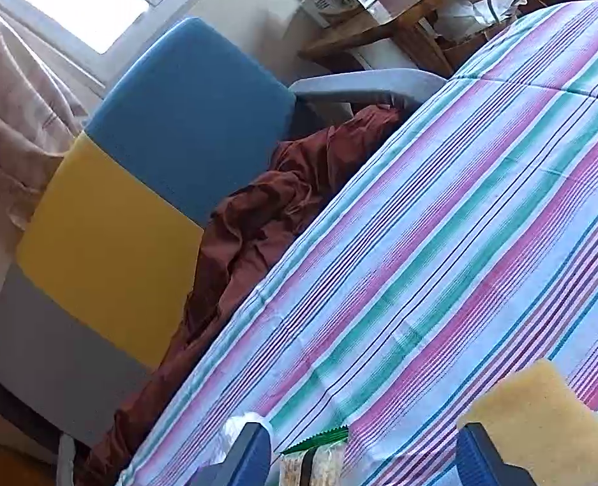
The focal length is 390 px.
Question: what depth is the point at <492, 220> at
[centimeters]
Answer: Approx. 25.2 cm.

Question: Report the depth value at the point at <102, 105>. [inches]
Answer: Approx. 33.4 in.

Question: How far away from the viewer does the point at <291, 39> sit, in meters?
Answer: Approx. 1.147 m.

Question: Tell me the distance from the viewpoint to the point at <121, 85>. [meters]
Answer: Approx. 0.833 m.

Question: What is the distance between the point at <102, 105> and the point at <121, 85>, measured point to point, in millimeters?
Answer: Approx. 68 mm.

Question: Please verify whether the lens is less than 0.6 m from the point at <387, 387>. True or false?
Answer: True.

